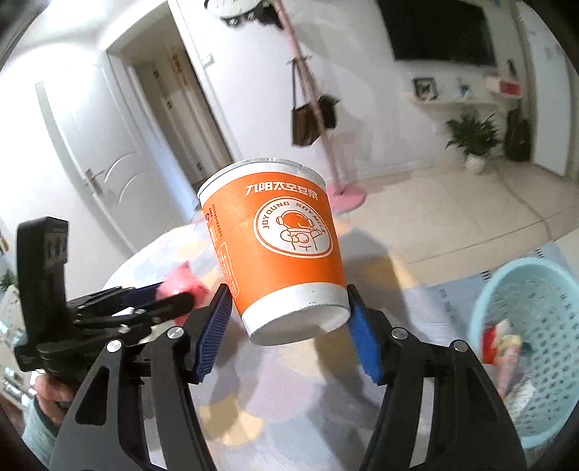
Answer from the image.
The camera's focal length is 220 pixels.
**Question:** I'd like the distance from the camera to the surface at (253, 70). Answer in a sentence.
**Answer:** The camera sees the surface at (253, 70) at a depth of 119.9 cm.

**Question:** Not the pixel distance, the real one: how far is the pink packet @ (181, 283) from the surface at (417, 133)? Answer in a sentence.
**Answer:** Going straight from the pink packet @ (181, 283) to the surface at (417, 133) covers 184.2 cm.

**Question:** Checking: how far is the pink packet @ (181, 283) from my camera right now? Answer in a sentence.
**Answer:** From the lens, the pink packet @ (181, 283) is about 17.4 cm away.

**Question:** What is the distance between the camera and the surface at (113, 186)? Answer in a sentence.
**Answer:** The surface at (113, 186) appears at a camera distance of 118.6 cm.

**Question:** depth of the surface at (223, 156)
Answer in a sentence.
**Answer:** The surface at (223, 156) has a depth from the camera of 308.1 cm.

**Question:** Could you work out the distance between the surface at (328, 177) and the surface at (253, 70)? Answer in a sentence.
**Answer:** The 3D distance between the surface at (328, 177) and the surface at (253, 70) comes to 100.0 cm.

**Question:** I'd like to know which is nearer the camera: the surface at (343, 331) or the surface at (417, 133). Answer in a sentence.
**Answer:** In the depth comparison of the surface at (343, 331) and the surface at (417, 133), the closer one is the surface at (343, 331).

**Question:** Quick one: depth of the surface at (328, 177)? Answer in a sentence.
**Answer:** From the viewpoint of this photo, the surface at (328, 177) is 170.6 cm away.

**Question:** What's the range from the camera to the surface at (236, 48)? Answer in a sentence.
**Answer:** The photo places the surface at (236, 48) at a depth of 108.5 cm.

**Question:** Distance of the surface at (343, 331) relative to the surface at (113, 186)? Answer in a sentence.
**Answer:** Measured in 3D, the distance from the surface at (113, 186) to the surface at (343, 331) is 169.7 cm.

